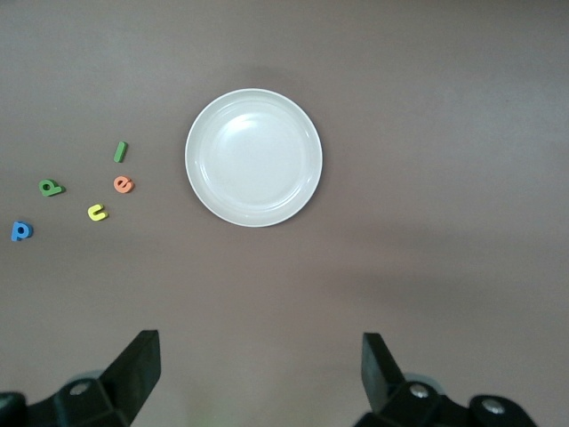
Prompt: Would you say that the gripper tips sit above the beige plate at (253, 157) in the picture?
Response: Nope.

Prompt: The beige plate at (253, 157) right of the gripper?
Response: Nope.

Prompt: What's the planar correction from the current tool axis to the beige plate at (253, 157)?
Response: Left by 0.035 metres / up by 0.103 metres.

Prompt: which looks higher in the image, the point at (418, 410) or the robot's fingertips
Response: The robot's fingertips.

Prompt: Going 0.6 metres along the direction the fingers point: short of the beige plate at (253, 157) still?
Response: Nope.

